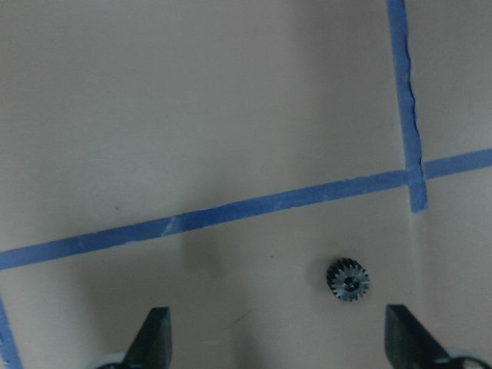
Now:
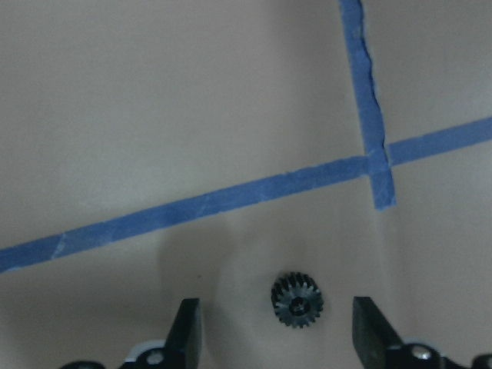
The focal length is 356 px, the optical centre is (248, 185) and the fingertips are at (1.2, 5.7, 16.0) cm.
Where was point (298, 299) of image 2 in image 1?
[349, 279]
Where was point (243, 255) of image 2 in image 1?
[306, 242]
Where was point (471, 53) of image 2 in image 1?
[490, 97]
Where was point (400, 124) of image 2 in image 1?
[434, 147]
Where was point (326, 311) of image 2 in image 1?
[370, 290]
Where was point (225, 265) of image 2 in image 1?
[292, 249]
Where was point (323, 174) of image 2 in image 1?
[373, 183]
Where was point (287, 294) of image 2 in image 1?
[341, 274]
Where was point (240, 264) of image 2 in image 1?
[303, 249]
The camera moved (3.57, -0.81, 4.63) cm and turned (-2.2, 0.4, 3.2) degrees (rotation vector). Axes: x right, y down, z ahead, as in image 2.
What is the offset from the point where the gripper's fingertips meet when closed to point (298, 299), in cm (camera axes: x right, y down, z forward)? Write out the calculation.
Same point in image 1: (349, 279)
Lens distortion: small
With the camera's turn undone = (349, 279) rotated by (2.2, -0.4, -3.2) degrees = (350, 259)
Shift in x = 350 - 298 = 52 px
Pixels from centre = 350 - 248 = 102 px
Depth = (focal length * move right - pixels from centre * move ahead) / shift = (356 * 3.57 - 102 * 4.63) / 52 = (1270.92 - 472.26) / 52 = 798.66 / 52 = 15.4 cm
Right of the camera = (x - centre x) * depth / focal length = (298 - 248) * 15.4 / 356 = 2.2 cm
Down from the camera = (y - centre y) * depth / focal length = (299 - 185) * 15.4 / 356 = 4.9 cm
From the fingertips = (right, down, depth) - fingertips = (2.2, 4.9, 15.4) - (1.2, 5.7, 16.0) = (1.0, -0.8, -0.6) cm
Would the fingertips close on that exact spot? yes
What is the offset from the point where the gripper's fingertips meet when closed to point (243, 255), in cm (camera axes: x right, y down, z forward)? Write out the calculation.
Same point in image 1: (306, 242)
Lens distortion: small
With the camera's turn undone = (306, 242) rotated by (2.2, -0.4, -3.2) degrees = (306, 225)
Shift in x = 306 - 243 = 63 px
Pixels from centre = 306 - 248 = 58 px
Depth = (focal length * move right - pixels from centre * move ahead) / shift = (356 * 3.57 - 58 * 4.63) / 63 = (1270.92 - 268.54) / 63 = 1002.38 / 63 = 15.9 cm
Right of the camera = (x - centre x) * depth / focal length = (243 - 248) * 15.9 / 356 = -0.2 cm
Down from the camera = (y - centre y) * depth / focal length = (255 - 185) * 15.9 / 356 = 3.1 cm
From the fingertips = (right, down, depth) - fingertips = (-0.2, 3.1, 15.9) - (1.2, 5.7, 16.0) = (-1.4, -2.6, -0.1) cm
Would the fingertips close on that exact spot? no
